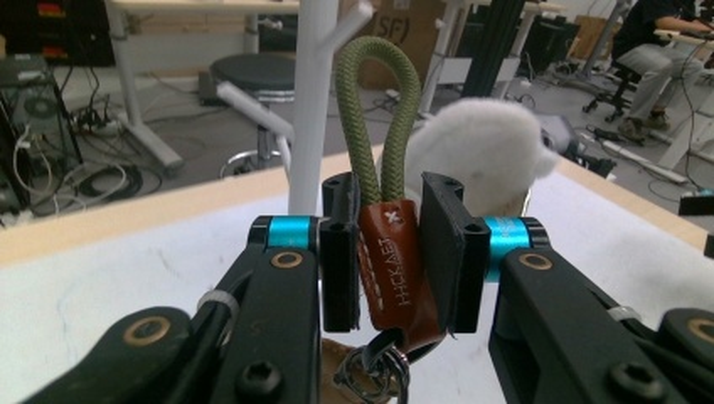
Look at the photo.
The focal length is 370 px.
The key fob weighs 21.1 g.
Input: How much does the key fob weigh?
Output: 21.1 g
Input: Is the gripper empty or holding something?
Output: The gripper is holding a key fob between its jaws.
Input: Range to the brown leather key fob seen at (x=396, y=266) (centimetres)? Number only.
Output: 10.1
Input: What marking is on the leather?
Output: The leather has lettering stamped on it, along with a small stitched cross.
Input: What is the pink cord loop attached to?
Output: The cord is green, and it's attached to brown leather.
